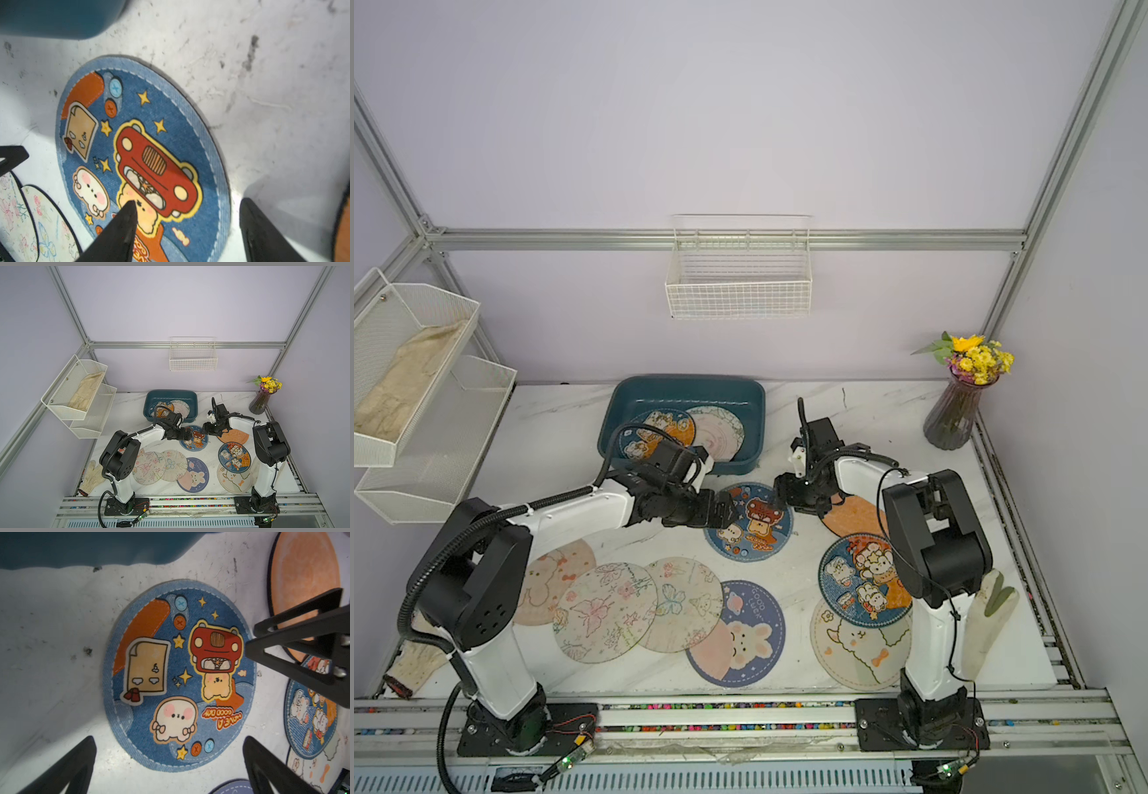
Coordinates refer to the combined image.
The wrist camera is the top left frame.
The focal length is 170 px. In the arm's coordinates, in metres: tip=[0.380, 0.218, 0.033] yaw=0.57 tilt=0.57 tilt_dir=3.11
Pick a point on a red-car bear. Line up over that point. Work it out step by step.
Red-car bear: pixel (142, 164)
Spot straight below the gripper: (199, 193)
Offset right in the picture ≈ -0.046 m
Offset up in the picture ≈ 0.009 m
Picture right, in the arm's axes = (cos(yaw), sin(yaw)) = (cos(0.57), sin(0.57)) = (0.842, 0.540)
Picture up, in the arm's axes = (-sin(yaw), cos(yaw)) = (-0.540, 0.842)
Move = offset right · picture right + offset up · picture up = -0.046 · (0.842, 0.540) + 0.009 · (-0.540, 0.842) = (-0.044, -0.017) m
New position = tip + move = (0.380, 0.218) + (-0.044, -0.017) = (0.336, 0.201) m
Distance to move = √((-0.044)² + (-0.017)²) = 0.047 m
Lined up to begin with (within 0.02 m)? 0.047 ≥ 0.02, so no
